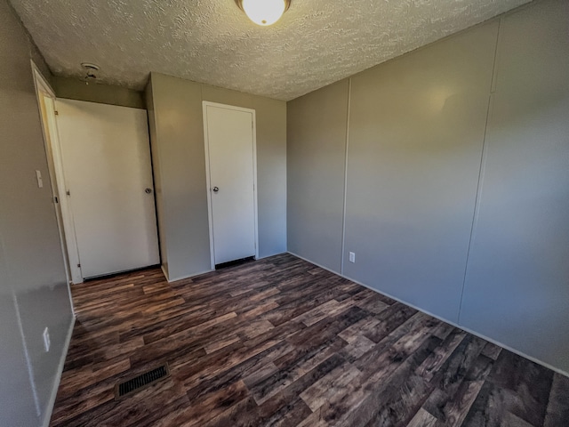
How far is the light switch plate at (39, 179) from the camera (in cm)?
157.1
